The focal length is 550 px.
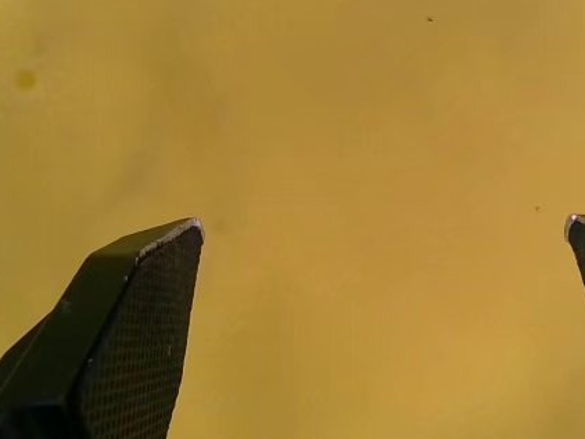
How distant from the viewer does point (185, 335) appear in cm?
9.8

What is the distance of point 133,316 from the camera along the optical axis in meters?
0.073

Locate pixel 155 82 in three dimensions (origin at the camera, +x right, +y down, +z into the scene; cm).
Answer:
(-3.3, -3.3, 13.4)

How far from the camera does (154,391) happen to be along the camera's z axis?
0.080m

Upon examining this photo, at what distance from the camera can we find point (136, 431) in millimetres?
74

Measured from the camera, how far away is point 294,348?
122 millimetres

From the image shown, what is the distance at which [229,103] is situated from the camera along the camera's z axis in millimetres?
133

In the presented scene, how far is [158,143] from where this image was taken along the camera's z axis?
0.436 feet

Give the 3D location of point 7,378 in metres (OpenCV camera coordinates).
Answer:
(-0.031, 0.017, 0.063)

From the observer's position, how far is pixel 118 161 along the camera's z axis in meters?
0.133

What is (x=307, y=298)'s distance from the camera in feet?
0.411
